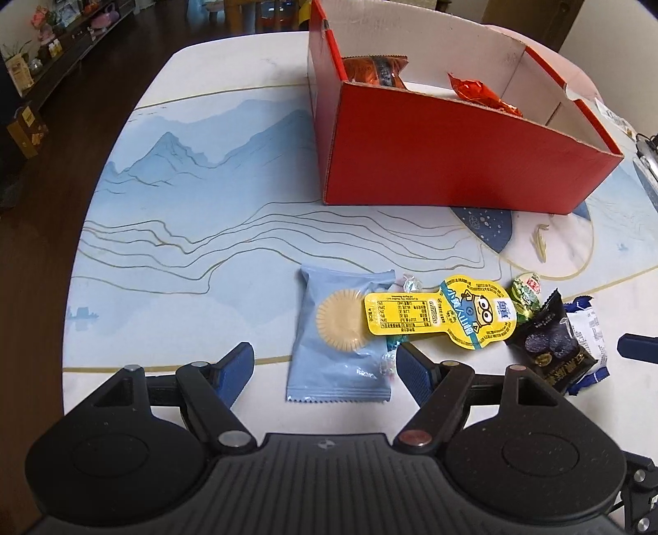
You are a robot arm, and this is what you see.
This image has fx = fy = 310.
Between the light blue biscuit packet at pixel [337, 362] and the table at pixel [185, 205], the one closer to the camera is the light blue biscuit packet.
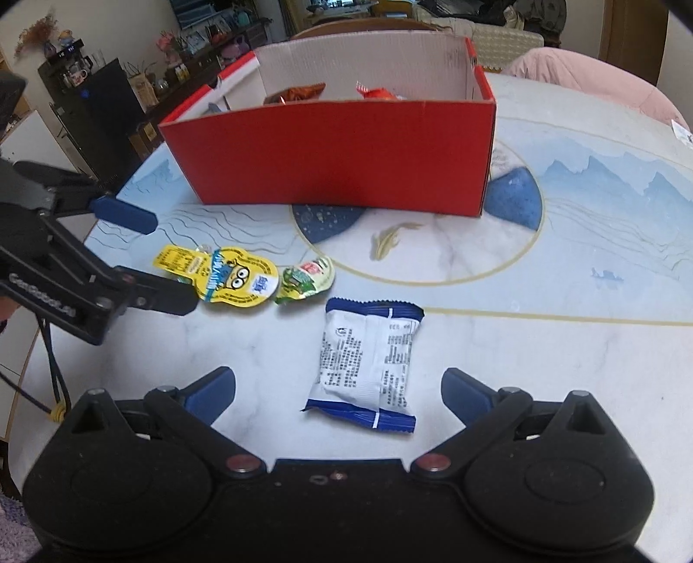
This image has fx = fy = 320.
Between the white-blue pouch at pixel [368, 361] and the spot at pixel [527, 121], the one closer to the camera is the white-blue pouch at pixel [368, 361].
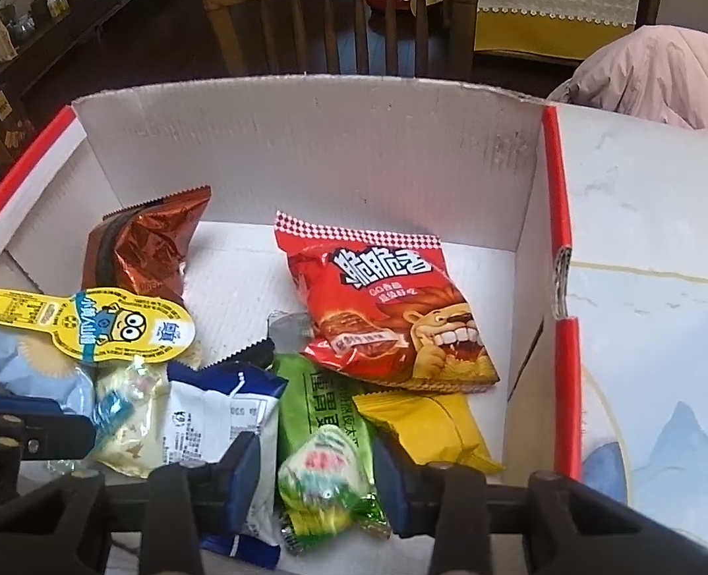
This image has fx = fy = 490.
Between the shiny brown pack at pixel [146, 256] and the lion at pixel [387, 315], the one closer to the camera is the lion.
